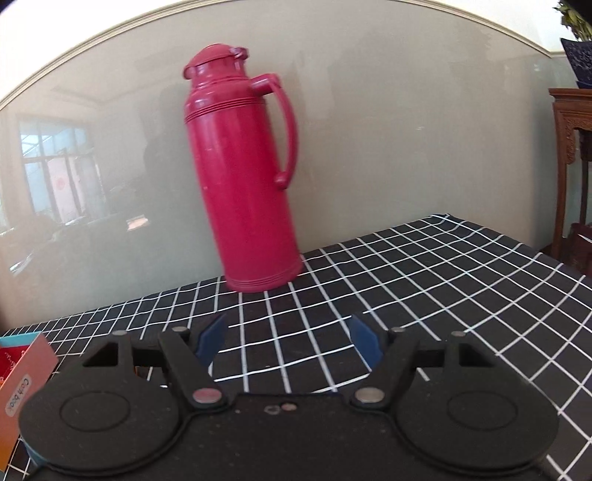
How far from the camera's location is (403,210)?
1.824ft

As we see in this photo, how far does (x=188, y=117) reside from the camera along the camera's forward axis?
34.4cm

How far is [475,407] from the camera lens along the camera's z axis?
4.5cm

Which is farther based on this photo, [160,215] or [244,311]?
[160,215]

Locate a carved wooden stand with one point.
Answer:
[571,148]

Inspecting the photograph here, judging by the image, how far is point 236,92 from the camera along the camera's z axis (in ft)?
1.065

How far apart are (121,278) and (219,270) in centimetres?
21.3

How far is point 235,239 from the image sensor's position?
15.74 inches

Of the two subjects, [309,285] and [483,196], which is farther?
[483,196]

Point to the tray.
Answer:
(21, 373)

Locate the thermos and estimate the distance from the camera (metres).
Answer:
(246,177), 0.368 metres

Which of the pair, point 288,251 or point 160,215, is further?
point 160,215

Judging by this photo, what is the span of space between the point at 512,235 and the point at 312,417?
0.927 m

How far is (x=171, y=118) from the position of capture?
1.379 feet

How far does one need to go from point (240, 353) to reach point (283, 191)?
0.770 ft

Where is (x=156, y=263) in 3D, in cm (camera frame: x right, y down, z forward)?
(-26.2, 2.2, 49.5)

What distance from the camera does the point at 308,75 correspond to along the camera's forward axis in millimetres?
438

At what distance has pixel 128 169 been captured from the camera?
1.418ft

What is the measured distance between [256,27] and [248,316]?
50.8 centimetres

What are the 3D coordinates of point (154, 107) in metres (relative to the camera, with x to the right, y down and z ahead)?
(-0.247, -0.261, 0.406)
